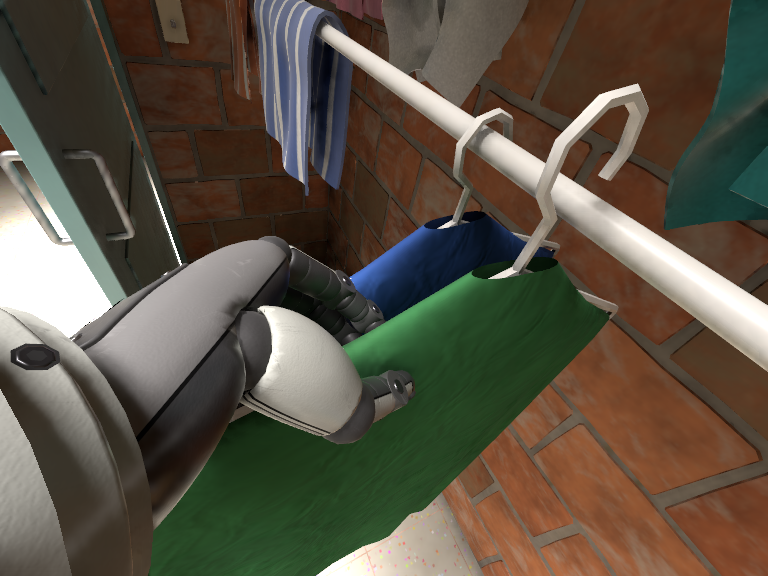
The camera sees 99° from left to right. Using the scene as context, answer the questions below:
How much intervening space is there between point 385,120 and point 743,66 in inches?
40.37

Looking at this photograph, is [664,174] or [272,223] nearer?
[664,174]

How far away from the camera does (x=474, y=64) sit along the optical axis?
0.521m

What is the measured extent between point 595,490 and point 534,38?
88.7 centimetres

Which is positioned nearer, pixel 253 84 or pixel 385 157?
pixel 385 157

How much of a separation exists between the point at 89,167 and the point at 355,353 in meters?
0.868

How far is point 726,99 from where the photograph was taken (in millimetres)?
234

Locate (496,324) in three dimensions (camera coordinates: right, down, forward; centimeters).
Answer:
(5.6, 1.8, 16.3)

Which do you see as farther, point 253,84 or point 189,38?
point 253,84

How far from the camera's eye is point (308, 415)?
0.268 feet

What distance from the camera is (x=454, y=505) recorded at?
1236mm

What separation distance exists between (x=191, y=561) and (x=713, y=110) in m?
0.454

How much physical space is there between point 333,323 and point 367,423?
2.81 inches

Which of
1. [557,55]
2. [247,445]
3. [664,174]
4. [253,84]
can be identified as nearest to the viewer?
[247,445]

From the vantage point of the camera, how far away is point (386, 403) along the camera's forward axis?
0.366 feet

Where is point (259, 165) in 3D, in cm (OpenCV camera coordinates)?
(-57.9, -56.9, 153.2)

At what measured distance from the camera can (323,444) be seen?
153 millimetres

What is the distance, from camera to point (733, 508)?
476 mm

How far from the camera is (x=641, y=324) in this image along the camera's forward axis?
1.758ft

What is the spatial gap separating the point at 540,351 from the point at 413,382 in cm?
12.9

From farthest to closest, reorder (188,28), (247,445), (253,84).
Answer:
(253,84), (188,28), (247,445)

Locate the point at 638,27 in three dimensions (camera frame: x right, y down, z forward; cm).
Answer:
(35.7, -36.6, 46.3)

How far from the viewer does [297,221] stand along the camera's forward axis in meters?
1.832
